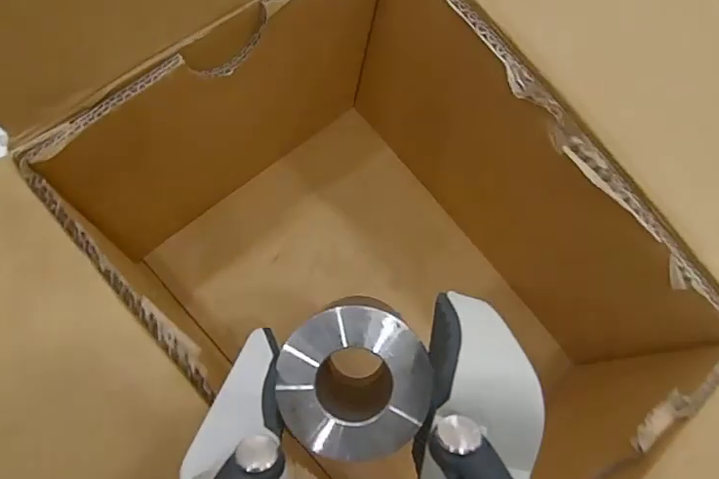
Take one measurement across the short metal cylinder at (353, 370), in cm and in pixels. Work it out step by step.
True size ≈ 3.8 cm
Opposite edges: (353, 302), (353, 461)
Size in pixels = 461 - 302 = 159 px
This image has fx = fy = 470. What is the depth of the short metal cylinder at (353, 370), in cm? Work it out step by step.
Distance = focal length · true size / size in pixels = 470 · 3.8 / 159 = 11.2 cm
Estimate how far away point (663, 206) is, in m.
0.251
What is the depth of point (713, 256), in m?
0.251
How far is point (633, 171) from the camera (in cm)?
25.2
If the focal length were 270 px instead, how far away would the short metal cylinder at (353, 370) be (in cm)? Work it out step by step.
Distance = focal length · true size / size in pixels = 270 · 3.8 / 159 = 6.5 cm
